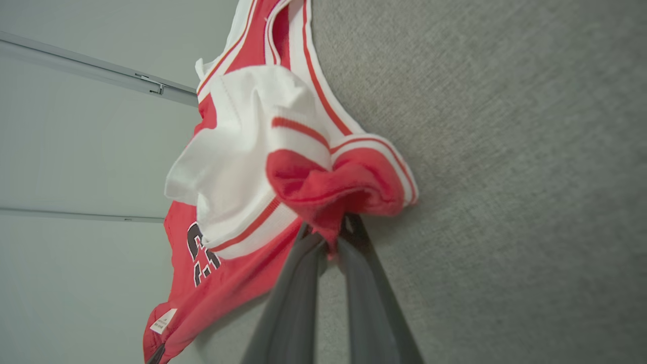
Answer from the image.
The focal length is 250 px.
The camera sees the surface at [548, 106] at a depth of 6.3 cm.
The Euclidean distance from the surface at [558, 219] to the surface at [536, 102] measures 3.1 cm.
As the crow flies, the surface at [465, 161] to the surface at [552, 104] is 2.5 cm.
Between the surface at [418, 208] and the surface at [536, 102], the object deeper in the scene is the surface at [418, 208].
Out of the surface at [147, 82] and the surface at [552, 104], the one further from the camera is the surface at [147, 82].
